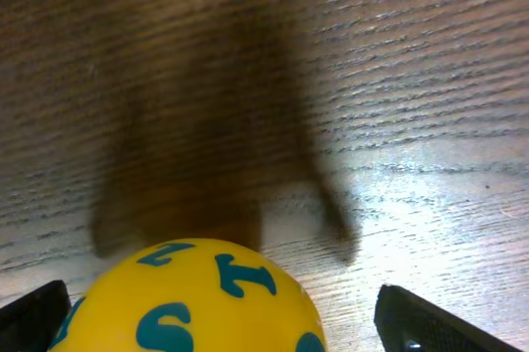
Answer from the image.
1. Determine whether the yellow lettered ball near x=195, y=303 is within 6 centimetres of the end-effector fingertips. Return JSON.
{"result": true}
